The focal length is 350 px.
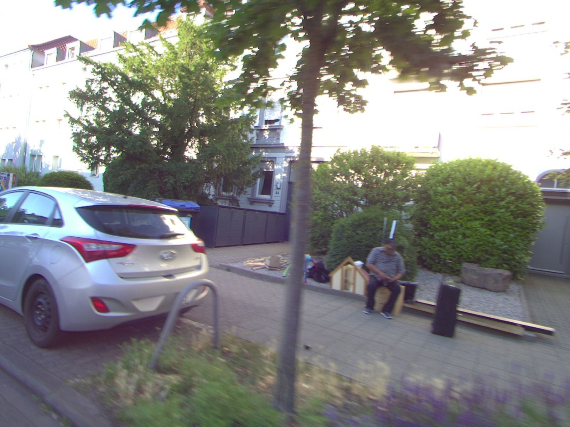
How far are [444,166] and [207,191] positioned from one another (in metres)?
10.2

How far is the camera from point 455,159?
1071 cm

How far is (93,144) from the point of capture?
41.5 ft

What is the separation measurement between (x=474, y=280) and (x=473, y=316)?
2730mm

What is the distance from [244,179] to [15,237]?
10.5 m

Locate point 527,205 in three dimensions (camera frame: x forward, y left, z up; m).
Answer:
(8.98, -6.18, 0.19)

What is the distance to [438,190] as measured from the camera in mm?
9883

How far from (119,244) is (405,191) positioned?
28.1 ft

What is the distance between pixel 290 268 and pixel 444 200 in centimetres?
465

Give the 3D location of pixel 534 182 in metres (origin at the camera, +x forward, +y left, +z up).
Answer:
(11.39, -8.07, 0.96)

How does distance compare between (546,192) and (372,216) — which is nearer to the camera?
(372,216)

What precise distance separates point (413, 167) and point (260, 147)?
9.02 meters

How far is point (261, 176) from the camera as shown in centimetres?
1593

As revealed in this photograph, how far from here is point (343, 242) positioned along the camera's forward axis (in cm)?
768

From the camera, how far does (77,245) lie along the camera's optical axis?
3179mm

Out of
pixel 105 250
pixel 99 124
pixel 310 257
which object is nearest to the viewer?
pixel 310 257

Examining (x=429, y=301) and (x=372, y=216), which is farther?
(x=372, y=216)

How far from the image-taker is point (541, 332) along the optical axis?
5.22 metres

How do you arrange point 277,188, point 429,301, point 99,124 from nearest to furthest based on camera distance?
point 429,301, point 99,124, point 277,188

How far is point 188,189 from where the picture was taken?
12416 millimetres

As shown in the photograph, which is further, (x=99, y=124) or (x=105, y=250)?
(x=99, y=124)

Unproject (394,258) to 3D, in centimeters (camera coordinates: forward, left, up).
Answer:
(596, -185, -73)

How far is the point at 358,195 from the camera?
931 cm
